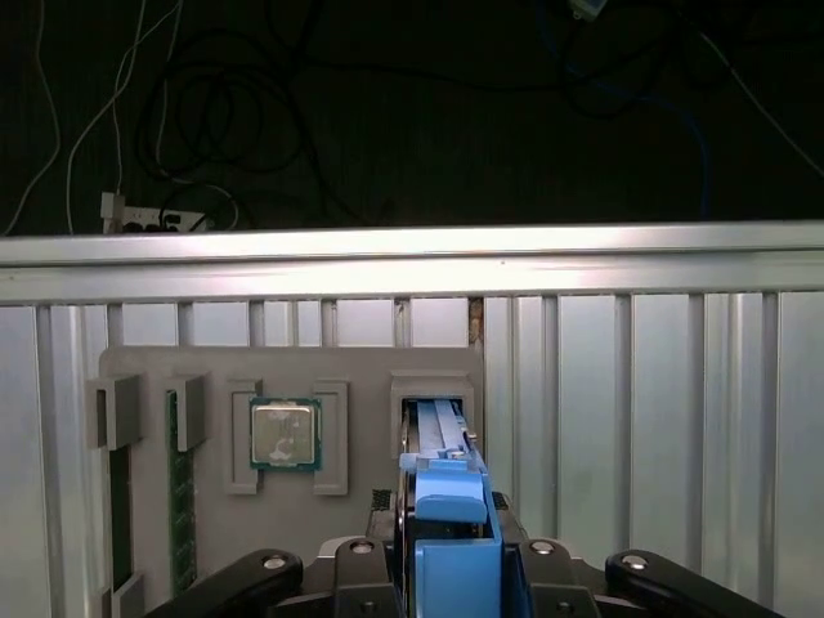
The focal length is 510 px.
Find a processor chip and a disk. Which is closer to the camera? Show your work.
Processor chip: at (283, 431), depth ≈ 25.9 cm
Disk: at (438, 425), depth ≈ 19.5 cm
Depths: 19.5 < 25.9
Answer: disk
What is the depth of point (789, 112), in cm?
109.1
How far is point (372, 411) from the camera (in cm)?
26.9
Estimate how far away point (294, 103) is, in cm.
110.8
